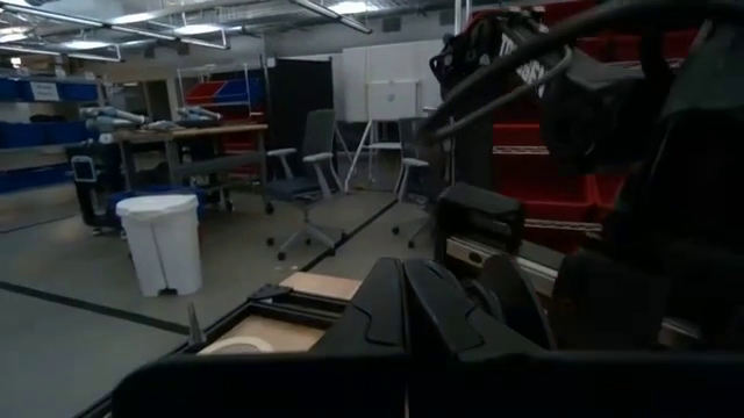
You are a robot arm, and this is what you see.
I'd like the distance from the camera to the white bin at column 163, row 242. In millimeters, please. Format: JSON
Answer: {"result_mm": 2278}
